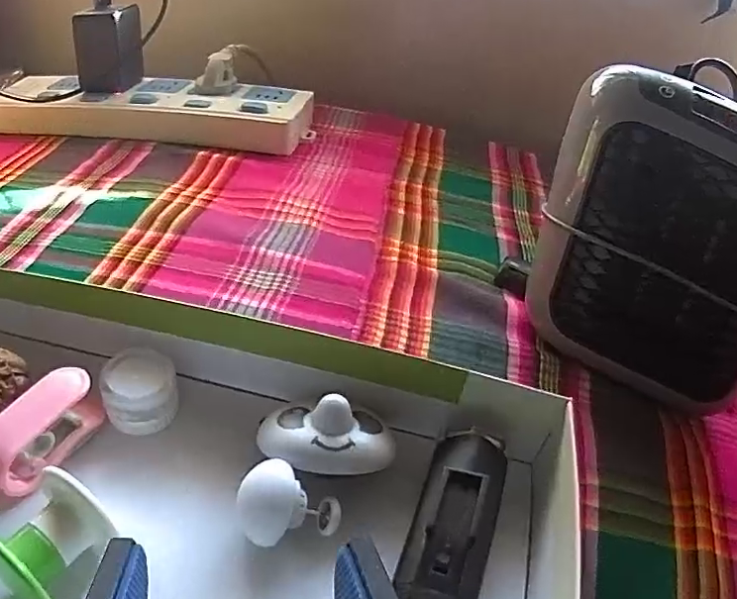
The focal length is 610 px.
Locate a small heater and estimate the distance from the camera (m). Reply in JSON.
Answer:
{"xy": [677, 235], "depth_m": 0.218}

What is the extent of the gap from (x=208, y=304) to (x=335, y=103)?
334mm

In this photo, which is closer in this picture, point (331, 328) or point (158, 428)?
point (158, 428)

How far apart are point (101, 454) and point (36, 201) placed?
0.203m

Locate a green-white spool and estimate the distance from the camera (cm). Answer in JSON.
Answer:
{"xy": [43, 542], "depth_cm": 13.1}

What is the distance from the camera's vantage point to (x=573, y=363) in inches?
10.51

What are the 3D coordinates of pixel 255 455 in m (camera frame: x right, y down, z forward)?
(-0.038, 0.052, 0.197)

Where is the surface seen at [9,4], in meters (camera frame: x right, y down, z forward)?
(-0.354, -0.337, 0.518)

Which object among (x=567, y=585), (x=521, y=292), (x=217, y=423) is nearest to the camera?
(x=567, y=585)

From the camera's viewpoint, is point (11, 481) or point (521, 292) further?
point (521, 292)

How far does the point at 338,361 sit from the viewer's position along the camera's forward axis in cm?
20.5

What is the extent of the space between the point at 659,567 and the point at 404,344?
0.139 meters

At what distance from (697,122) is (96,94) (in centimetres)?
39.1

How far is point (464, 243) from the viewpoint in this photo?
0.341 meters

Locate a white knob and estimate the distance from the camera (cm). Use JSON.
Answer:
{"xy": [270, 499], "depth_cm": 16.3}

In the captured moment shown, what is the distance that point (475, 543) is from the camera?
6.43 inches

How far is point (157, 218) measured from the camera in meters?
0.310

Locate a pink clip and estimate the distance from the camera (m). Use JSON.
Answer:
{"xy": [33, 423], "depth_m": 0.165}

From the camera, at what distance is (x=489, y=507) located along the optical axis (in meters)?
0.174

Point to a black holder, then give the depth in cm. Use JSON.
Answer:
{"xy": [459, 532], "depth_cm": 16.5}

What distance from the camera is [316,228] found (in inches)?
12.78

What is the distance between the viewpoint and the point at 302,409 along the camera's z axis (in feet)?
0.639
